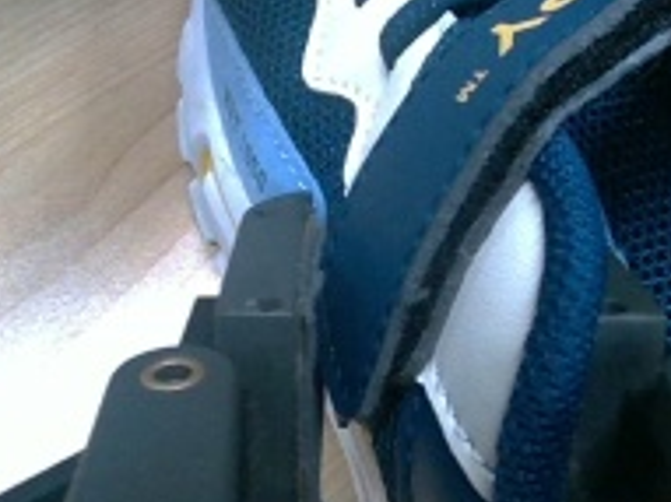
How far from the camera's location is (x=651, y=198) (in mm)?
96

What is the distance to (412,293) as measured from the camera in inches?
2.74

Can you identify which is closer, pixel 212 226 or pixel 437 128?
pixel 437 128

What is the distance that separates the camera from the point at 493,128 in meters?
0.07

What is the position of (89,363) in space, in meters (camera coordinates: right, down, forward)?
(-0.048, 0.022, 0.150)

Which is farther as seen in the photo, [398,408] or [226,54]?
[226,54]

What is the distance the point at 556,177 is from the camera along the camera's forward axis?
0.07 meters

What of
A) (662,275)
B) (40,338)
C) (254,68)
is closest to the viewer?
(662,275)

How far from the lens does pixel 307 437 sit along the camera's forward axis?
3.21 inches

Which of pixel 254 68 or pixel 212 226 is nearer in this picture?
pixel 254 68

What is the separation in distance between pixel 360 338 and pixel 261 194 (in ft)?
0.15

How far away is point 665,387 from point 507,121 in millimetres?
29

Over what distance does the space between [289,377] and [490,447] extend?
0.069 ft

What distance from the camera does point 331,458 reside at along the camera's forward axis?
0.486 feet

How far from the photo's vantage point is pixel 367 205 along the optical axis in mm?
77

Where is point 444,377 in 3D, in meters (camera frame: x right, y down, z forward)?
(0.010, 0.012, 0.071)

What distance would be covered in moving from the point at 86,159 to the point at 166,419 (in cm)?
10.9

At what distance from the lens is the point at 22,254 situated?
15.6 centimetres

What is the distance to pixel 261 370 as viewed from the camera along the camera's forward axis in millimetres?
77

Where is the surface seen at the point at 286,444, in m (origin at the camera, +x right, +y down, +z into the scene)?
(-0.005, 0.020, 0.077)

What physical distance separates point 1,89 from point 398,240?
0.419ft

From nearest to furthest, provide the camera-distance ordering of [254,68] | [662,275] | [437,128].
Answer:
[437,128] → [662,275] → [254,68]

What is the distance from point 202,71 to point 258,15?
0.068ft
